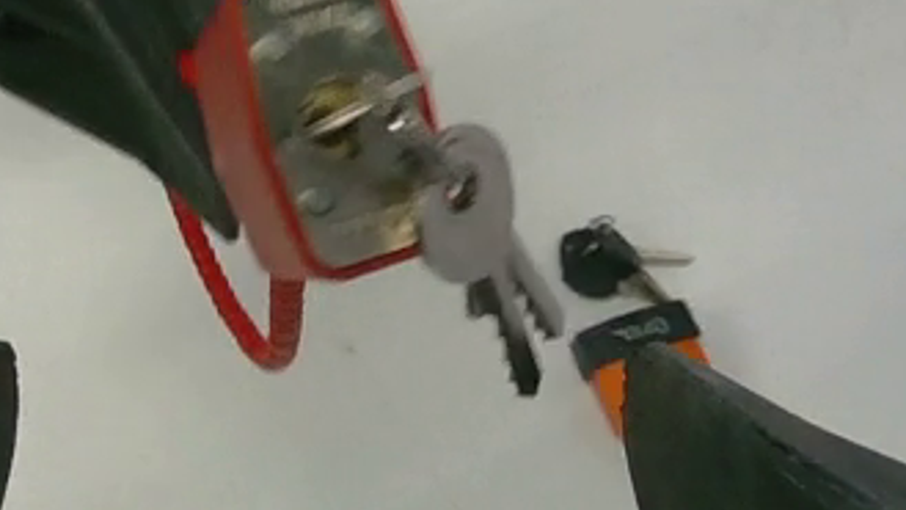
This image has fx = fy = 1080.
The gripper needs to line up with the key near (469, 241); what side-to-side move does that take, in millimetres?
15 millimetres to the right

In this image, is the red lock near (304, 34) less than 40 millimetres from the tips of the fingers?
no

